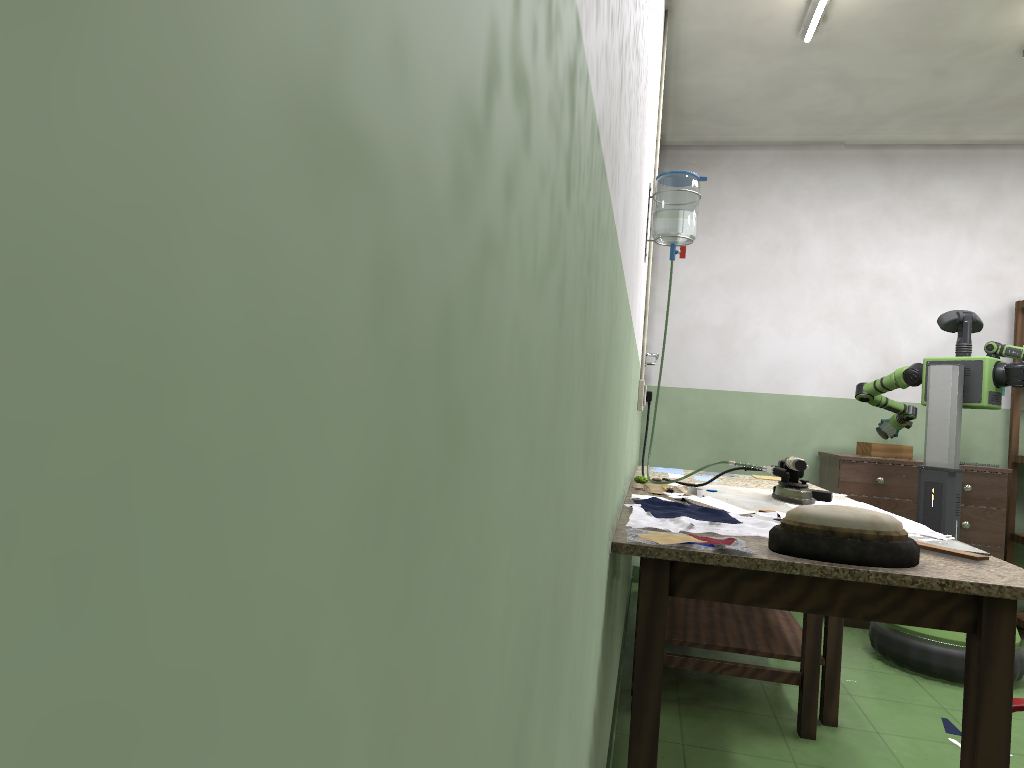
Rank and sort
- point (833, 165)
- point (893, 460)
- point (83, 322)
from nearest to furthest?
1. point (83, 322)
2. point (893, 460)
3. point (833, 165)

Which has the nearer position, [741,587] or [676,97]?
[741,587]

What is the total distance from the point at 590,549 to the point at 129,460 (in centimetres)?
67.8

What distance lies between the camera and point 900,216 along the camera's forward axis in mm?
3987

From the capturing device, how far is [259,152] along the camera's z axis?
8.9cm

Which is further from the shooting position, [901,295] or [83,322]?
[901,295]

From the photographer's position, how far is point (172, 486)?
0.252 ft

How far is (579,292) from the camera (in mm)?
460

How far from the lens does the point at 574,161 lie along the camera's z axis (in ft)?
1.28

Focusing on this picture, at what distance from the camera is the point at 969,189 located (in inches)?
154.43

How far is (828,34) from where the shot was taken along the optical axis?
9.711 feet

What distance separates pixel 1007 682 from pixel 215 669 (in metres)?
1.37

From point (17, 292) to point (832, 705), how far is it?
9.049 ft

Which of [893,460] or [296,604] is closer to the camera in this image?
[296,604]

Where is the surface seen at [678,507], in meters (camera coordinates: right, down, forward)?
(0.377, 0.279, 1.555)

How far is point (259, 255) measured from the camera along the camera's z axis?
9.1cm

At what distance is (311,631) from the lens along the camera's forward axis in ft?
0.37

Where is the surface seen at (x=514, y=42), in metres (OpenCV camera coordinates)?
(0.001, -0.112, 0.226)

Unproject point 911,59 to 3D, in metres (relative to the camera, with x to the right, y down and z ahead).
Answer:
(1.805, -1.466, 3.106)

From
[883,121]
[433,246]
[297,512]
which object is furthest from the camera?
[883,121]

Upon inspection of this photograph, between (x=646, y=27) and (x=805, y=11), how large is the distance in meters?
2.06

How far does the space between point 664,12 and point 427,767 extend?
3.16 metres

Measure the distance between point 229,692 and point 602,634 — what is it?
3.569 feet
